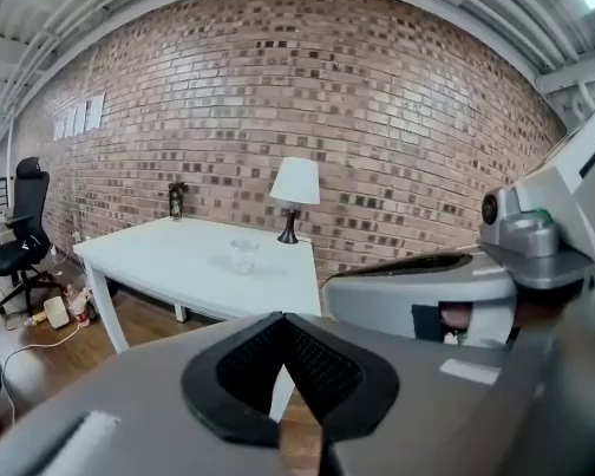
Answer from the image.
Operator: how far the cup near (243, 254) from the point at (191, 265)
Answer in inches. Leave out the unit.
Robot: 6.9
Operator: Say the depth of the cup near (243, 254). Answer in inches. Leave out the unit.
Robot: 17.3
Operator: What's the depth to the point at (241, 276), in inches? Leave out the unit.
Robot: 18.4
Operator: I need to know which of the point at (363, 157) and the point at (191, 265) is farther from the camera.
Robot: point at (363, 157)
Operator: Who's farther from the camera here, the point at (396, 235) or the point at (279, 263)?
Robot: point at (396, 235)
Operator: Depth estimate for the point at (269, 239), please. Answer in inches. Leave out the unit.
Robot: 32.3
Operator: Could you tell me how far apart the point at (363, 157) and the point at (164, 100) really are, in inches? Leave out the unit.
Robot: 47.7
